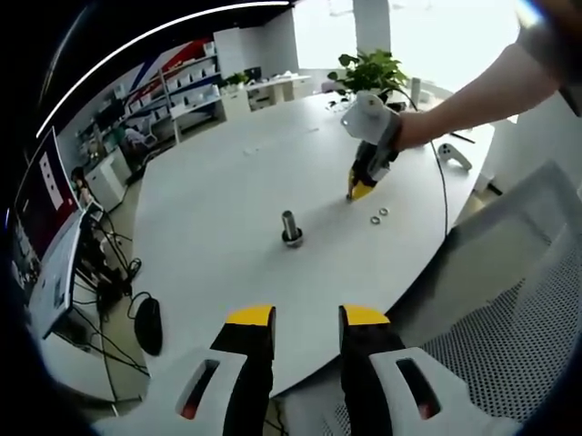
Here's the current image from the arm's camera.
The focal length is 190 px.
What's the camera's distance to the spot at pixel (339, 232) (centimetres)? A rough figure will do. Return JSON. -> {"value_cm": 34}
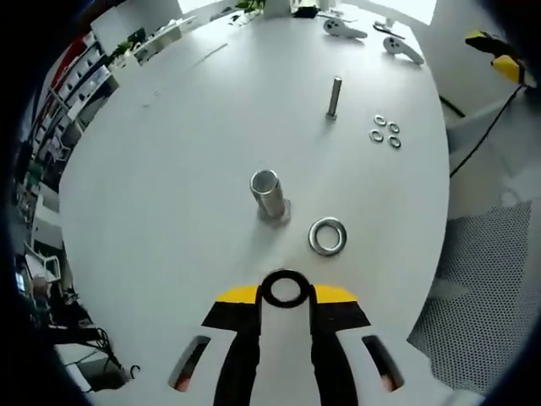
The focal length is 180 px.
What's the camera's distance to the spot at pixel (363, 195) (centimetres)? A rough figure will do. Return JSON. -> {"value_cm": 17}
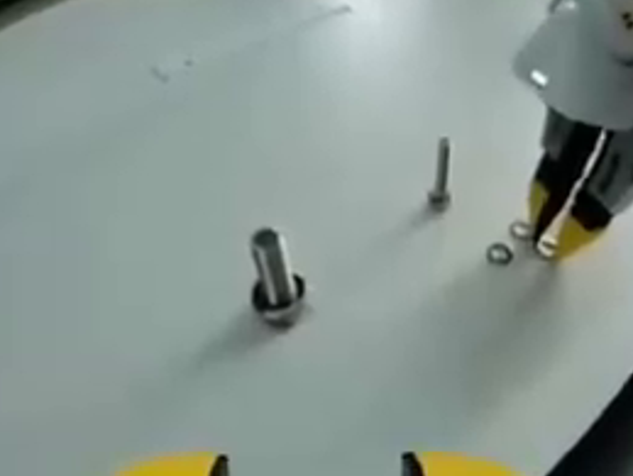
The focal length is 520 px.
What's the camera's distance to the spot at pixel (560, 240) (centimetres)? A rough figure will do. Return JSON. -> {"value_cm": 32}
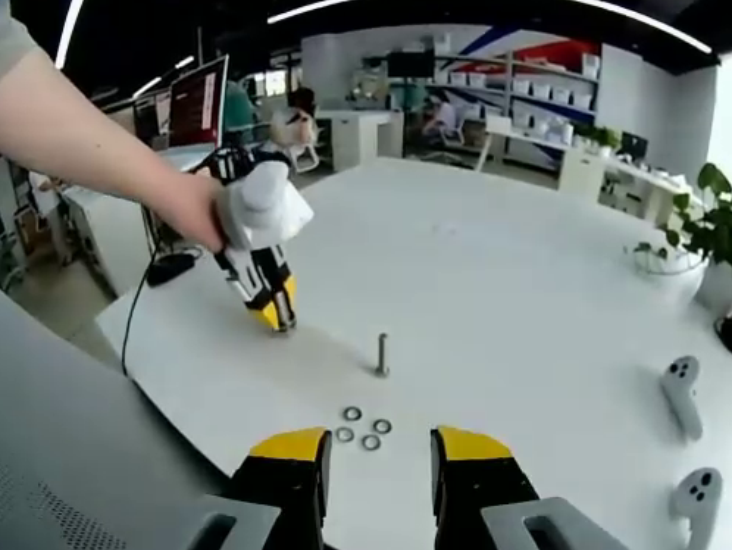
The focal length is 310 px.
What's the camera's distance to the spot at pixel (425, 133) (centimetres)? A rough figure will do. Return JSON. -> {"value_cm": 402}
